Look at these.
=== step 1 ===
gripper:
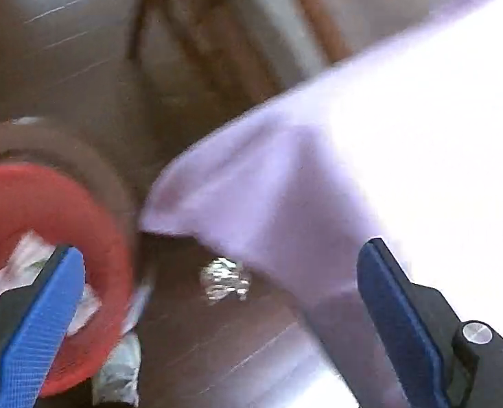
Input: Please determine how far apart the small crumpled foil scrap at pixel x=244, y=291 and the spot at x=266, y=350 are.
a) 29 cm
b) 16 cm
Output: b)
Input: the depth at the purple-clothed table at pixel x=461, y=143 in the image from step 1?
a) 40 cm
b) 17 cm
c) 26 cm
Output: c)
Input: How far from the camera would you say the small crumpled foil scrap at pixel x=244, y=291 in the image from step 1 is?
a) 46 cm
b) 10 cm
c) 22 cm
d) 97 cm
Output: d)
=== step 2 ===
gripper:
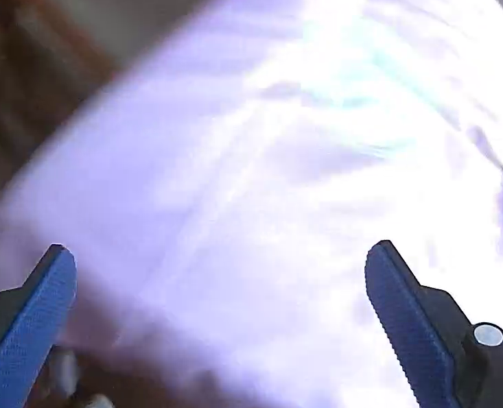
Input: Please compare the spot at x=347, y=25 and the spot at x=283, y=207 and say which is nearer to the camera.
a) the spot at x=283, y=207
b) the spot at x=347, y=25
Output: a)
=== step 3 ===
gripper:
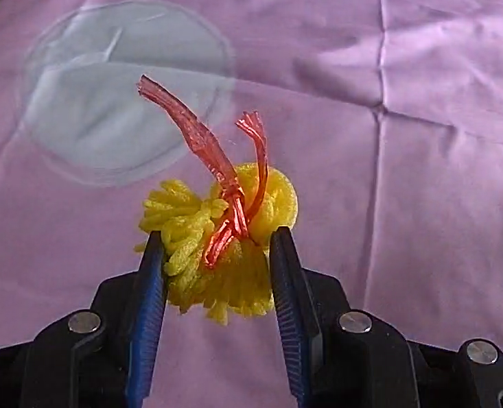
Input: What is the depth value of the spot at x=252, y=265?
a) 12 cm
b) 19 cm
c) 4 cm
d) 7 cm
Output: a)
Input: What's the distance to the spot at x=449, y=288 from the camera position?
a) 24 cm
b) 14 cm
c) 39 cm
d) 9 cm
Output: a)
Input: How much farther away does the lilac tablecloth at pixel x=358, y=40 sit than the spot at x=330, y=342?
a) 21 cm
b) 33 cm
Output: a)
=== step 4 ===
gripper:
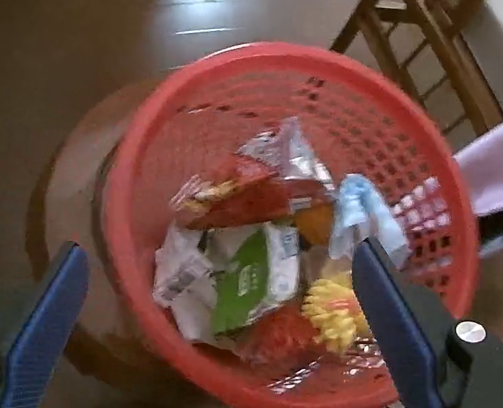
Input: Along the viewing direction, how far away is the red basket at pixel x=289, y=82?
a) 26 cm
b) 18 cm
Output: a)
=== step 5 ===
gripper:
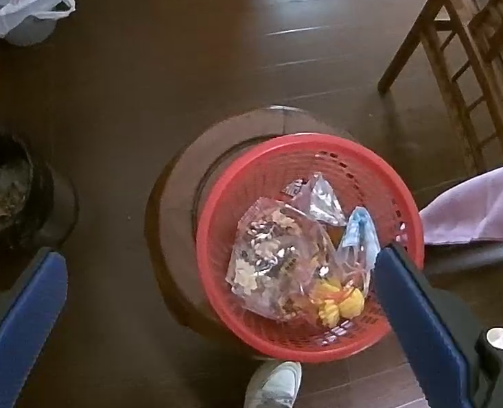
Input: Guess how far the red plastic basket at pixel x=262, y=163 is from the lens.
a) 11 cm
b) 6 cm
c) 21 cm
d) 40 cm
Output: d)
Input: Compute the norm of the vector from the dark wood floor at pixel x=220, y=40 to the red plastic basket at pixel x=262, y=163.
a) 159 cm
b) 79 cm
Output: b)
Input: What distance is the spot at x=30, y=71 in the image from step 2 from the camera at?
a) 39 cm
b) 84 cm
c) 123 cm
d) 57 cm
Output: d)
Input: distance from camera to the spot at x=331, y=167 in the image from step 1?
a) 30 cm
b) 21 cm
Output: b)
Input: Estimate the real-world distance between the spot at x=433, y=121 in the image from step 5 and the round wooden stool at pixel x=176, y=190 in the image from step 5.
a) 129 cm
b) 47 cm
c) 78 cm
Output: c)
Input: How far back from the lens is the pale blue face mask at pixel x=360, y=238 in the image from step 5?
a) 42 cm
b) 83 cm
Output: a)
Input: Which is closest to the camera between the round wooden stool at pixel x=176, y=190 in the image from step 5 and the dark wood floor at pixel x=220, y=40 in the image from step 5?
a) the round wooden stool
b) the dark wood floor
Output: a)
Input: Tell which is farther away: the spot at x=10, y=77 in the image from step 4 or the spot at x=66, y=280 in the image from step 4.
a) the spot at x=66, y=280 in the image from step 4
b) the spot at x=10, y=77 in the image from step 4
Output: b)
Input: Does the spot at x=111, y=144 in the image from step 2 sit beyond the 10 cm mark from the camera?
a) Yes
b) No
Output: a)
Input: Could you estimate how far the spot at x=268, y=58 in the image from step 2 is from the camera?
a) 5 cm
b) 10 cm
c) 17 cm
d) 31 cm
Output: d)
